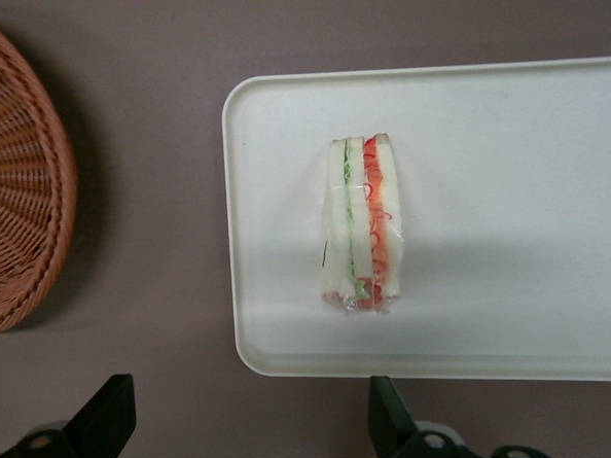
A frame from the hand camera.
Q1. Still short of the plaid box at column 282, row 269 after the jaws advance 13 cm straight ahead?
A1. The camera can't see the plaid box from here.

Q2. Can you see the sandwich?
A2. Yes

Q3. Give the pixel coordinates of the cream-white tray.
A3. column 508, row 206

Q4. By how much, and which way, is the reddish-brown wicker basket at column 4, row 206 off to the side of the gripper? Answer in cm. Tell me briefly.
A4. Probably 24.3 cm to the left.

